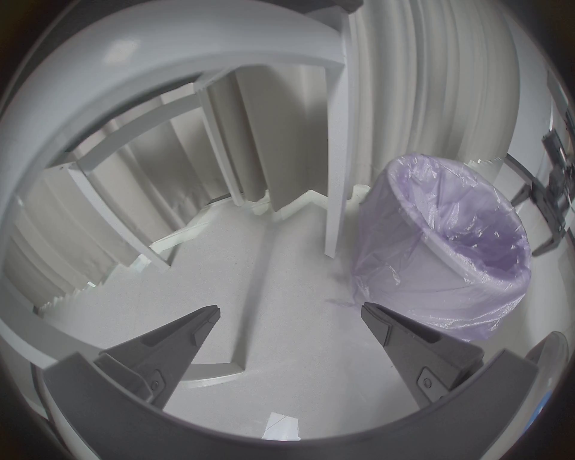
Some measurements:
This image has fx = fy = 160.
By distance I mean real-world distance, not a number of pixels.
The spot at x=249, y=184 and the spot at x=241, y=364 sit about 47 centimeters from each other.
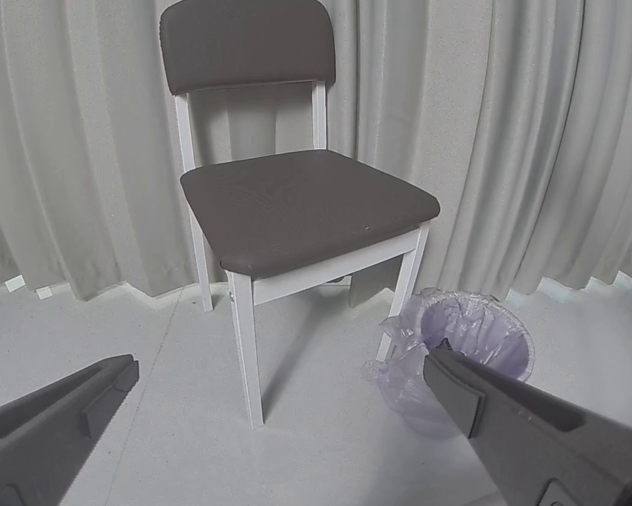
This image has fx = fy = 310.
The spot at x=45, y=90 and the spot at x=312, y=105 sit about 66 centimeters from each other.
